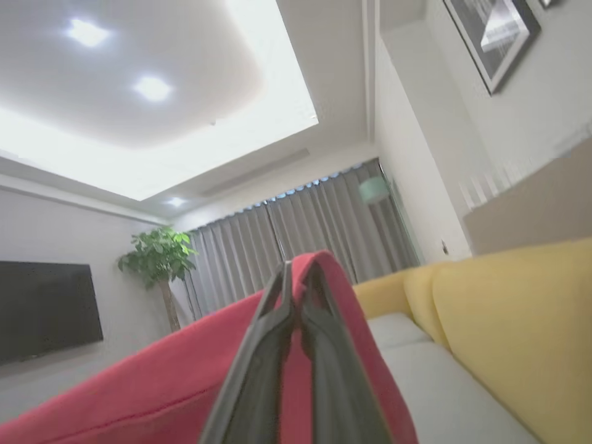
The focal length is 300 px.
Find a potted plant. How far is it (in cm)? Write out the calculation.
Location: (156, 261)
Edges: (148, 288), (193, 249)
Size in the image = sqrt((193 - 148)^2 + (288 - 249)^2) = 60 px
Real size: about 66.8 cm
Distance from the camera = focal length * real size / size in the image = 300 * 66.8 / 60 = 334.0 cm
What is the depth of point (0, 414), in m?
1.847
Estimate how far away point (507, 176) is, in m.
1.532
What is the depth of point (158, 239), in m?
3.346
